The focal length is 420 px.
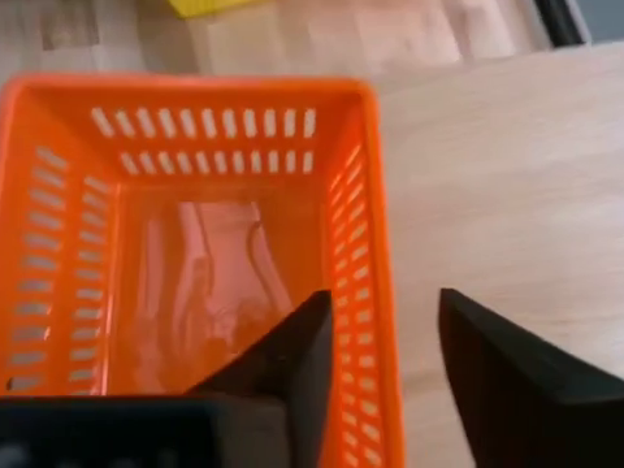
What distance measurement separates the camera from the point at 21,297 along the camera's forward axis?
0.121 metres

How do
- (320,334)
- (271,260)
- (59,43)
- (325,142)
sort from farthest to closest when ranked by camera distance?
(59,43) > (271,260) > (325,142) > (320,334)

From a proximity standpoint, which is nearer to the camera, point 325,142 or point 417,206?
point 325,142

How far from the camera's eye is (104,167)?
158 millimetres

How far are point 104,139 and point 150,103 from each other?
26 millimetres

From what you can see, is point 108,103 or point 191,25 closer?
point 108,103

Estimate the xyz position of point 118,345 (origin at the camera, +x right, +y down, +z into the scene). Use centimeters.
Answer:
(-6.9, 4.0, 15.7)

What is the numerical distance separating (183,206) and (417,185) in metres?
0.100

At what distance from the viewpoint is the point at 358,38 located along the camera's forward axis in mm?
374

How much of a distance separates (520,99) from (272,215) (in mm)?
135

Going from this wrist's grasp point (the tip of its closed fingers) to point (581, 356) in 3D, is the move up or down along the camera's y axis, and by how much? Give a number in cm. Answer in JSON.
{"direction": "down", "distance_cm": 3.4}

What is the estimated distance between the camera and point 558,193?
188 mm

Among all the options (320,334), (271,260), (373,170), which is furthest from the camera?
(271,260)

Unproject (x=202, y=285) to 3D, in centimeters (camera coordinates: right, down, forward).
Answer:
(-4.1, 2.0, 16.5)

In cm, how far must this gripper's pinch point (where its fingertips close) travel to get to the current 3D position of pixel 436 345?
7.5

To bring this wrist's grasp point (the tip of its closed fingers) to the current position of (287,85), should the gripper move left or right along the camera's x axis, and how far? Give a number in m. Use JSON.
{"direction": "left", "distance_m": 0.028}

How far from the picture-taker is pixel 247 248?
169 mm

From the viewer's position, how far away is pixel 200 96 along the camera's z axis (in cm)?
12.6

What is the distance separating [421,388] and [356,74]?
283mm

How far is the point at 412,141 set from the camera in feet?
0.629

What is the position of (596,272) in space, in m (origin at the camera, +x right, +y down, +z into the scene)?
(0.129, 0.018, 0.180)

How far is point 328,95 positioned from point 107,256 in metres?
0.101

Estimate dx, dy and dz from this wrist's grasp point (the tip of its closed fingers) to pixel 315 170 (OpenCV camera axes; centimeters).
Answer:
(-2.0, -4.3, 5.6)

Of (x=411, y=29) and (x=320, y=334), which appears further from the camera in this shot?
(x=411, y=29)

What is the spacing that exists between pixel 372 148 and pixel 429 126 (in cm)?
9.0

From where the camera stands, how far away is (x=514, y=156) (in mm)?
192

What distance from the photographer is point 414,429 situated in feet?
0.534
